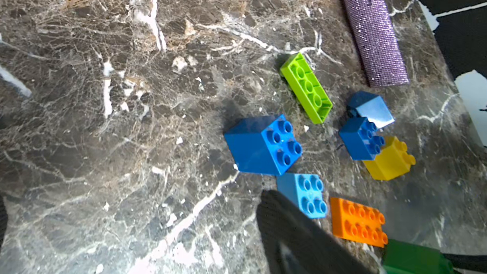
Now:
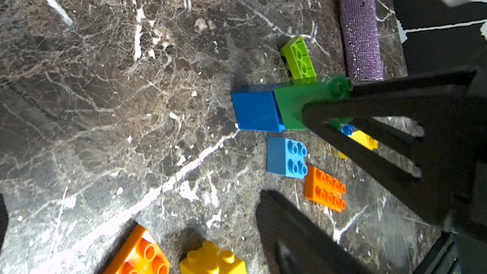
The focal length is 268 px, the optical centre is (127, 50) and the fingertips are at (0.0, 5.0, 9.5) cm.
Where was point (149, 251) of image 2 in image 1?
out of view
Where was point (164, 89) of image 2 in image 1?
[143, 142]
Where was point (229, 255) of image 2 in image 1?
out of view
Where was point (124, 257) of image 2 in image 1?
out of view
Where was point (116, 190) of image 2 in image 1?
[94, 269]
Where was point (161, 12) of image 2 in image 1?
[132, 59]
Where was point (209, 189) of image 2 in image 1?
[210, 247]
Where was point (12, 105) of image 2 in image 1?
out of view
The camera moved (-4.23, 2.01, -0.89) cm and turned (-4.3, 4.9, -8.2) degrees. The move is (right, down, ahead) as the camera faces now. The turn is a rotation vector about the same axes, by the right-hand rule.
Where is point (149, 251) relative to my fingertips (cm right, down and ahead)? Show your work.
Same point in image 1: out of view, so can't triangulate
Estimated depth ≈ 17.0 cm
Right of the camera ≈ 1.4 cm
Down from the camera ≈ 11.9 cm
Offset = (right, down, depth) - fingertips = (1.4, 11.9, 17.0) - (0.0, 5.0, 9.5) = (1.4, 6.9, 7.5) cm
Between the fingers? no
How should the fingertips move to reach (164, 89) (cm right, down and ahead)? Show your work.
Same point in image 1: (143, 142)
Lens distortion: small
Corrected for the turn = (143, 142) rotated by (4.3, -4.9, 8.2) degrees = (108, 120)
Disparity in x = 108 - 164 = -56 px
Pixels from centre = 108 - 127 = -19 px
Depth = (focal length · move right - pixels from centre · move ahead) / disparity = (268 · (-4.23) - (-19) · (-0.89)) / (-56) = (-1133.64 - 16.91) / (-56) = -1150.55 / (-56) = 20.5 cm
Right of the camera ≈ 2.9 cm
Down from the camera ≈ 2.8 cm
Offset = (right, down, depth) - fingertips = (2.9, 2.8, 20.5) - (0.0, 5.0, 9.5) = (2.9, -2.2, 11.0) cm
Between the fingers? no
